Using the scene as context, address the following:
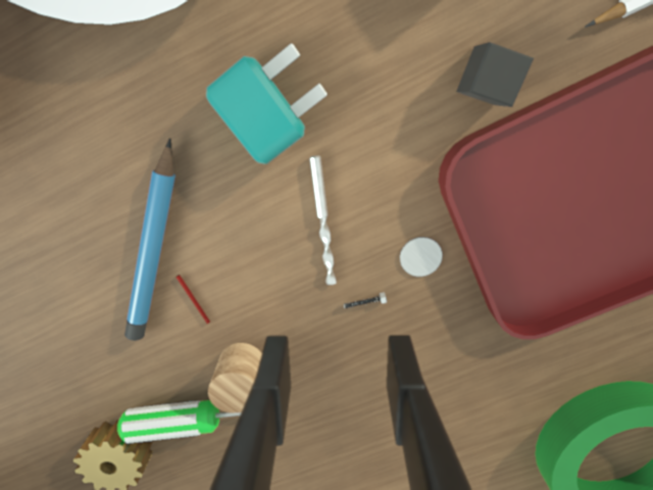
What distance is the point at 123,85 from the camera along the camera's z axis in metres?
0.217

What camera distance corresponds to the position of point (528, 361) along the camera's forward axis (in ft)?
0.921

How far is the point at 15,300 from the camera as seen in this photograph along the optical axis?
0.260 m

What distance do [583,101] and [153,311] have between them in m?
0.273

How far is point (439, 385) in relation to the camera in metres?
0.286

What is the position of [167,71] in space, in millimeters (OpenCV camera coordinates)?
(-81, -89, 215)

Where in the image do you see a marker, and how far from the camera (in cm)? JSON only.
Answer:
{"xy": [150, 244], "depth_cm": 23.6}

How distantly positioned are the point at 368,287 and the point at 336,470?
152 mm

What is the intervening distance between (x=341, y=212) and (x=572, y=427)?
0.211 meters

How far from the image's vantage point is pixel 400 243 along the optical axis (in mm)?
250

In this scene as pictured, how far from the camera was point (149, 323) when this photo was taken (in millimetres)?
267

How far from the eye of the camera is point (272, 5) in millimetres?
205

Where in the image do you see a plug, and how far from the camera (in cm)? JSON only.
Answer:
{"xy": [260, 105], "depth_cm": 19.8}

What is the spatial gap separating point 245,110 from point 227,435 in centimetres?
22.5

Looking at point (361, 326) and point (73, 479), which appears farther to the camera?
point (73, 479)

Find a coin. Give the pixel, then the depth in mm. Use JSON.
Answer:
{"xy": [420, 256], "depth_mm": 251}

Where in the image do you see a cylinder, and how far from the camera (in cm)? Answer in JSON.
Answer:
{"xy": [234, 377], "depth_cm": 24.5}

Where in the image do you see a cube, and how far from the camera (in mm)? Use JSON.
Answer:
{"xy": [494, 75], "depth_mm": 197}

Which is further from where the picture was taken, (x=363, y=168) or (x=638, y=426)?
(x=638, y=426)

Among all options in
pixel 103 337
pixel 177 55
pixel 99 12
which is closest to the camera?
pixel 99 12

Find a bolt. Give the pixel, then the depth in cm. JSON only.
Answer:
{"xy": [366, 301], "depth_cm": 25.8}

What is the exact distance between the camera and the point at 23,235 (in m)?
0.245

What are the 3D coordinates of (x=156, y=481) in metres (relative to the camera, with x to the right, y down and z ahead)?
(-0.127, 0.177, 0.314)
